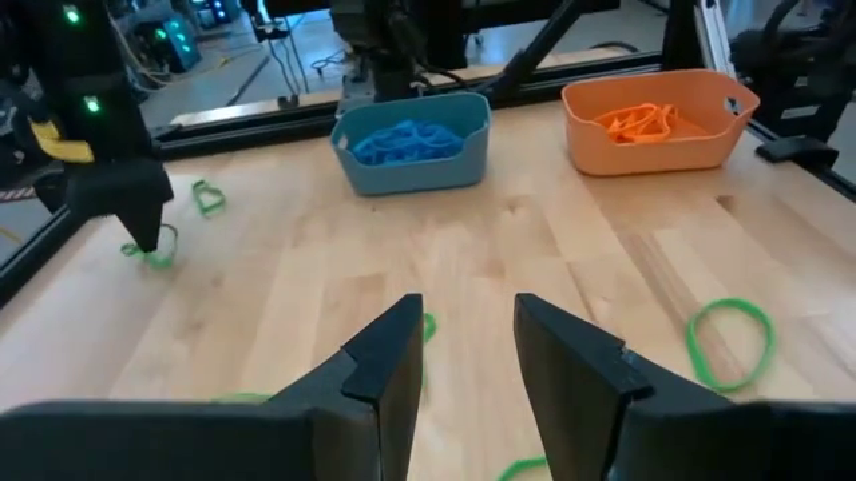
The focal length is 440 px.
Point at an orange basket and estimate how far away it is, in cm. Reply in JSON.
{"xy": [714, 104], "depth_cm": 41.3}
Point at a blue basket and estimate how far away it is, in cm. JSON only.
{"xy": [459, 111], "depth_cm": 46.3}
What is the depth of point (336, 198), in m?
0.450
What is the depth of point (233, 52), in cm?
452.2
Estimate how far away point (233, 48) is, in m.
4.655
